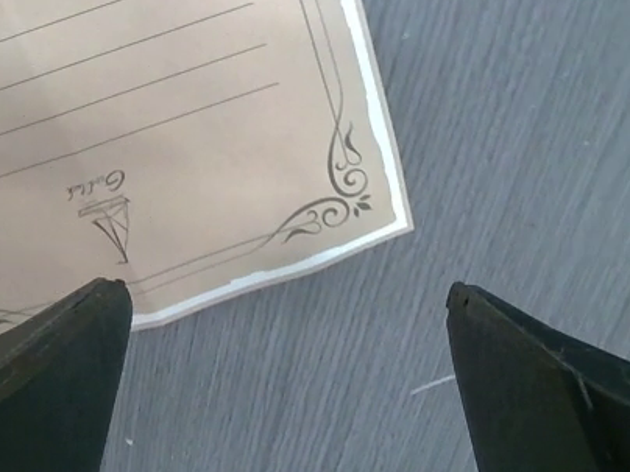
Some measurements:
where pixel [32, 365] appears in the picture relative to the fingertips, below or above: Below
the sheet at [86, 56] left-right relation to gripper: Left
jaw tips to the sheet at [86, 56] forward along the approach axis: 2.7 inches
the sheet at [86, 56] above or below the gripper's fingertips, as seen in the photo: Above
